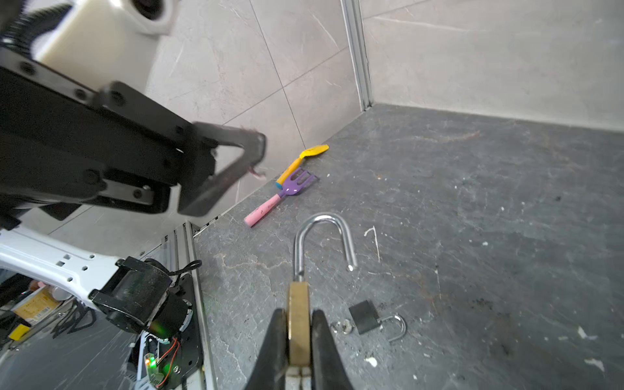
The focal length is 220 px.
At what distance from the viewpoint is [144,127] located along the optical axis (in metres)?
0.137

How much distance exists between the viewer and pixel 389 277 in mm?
323

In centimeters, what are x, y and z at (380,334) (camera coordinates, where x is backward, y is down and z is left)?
(-27.8, 16.6, -10.5)

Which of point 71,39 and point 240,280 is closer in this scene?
point 71,39

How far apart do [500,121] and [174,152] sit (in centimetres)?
60.9

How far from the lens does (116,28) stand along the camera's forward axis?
132 millimetres

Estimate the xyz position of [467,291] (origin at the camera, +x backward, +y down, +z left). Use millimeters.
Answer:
(-274, 114, -213)

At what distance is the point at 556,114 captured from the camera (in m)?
0.419

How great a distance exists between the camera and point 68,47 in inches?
4.78

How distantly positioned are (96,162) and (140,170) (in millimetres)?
25

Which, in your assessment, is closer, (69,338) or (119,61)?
(119,61)

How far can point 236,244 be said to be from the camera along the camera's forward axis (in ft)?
1.656

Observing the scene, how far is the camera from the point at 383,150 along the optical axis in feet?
1.782

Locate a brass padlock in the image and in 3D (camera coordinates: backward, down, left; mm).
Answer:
[299, 297], at (-86, 37, 0)

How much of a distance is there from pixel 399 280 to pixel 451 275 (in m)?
0.066

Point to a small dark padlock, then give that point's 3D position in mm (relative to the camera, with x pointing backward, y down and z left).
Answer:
[363, 317], at (-288, 152, -86)

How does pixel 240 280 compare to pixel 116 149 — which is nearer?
pixel 116 149

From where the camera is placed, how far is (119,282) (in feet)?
1.031

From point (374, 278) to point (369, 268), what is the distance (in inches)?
0.69
